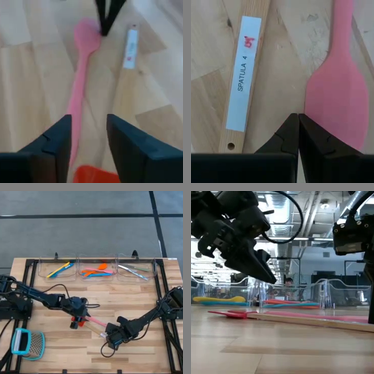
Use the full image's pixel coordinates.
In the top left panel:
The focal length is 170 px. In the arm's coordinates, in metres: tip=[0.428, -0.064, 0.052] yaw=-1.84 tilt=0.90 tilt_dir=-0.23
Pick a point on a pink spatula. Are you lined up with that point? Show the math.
Pink spatula: at (79, 86)
Spot straight below the gripper: (89, 145)
Gap right in the picture ~ -0.008 m
Gap up in the picture ~ 0.068 m
Picture right, in the arm's axes = (cos(yaw), sin(yaw)) = (cos(-1.84), sin(-1.84)) = (-0.266, -0.964)
Picture up, in the arm's axes = (-sin(yaw), cos(yaw)) = (0.964, -0.266)
Move = gap right * picture right + gap up * picture up = -0.008 * (-0.266, -0.964) + 0.068 * (0.964, -0.266) = (0.068, -0.010) m
Target = tip + move = (0.428, -0.064) + (0.068, -0.010) = (0.496, -0.074) m
Distance to move = sqrt(0.068**2 + (-0.010)**2) = 0.069 m
Lined up (within 0.02 m)? 0.069 >= 0.02, so no
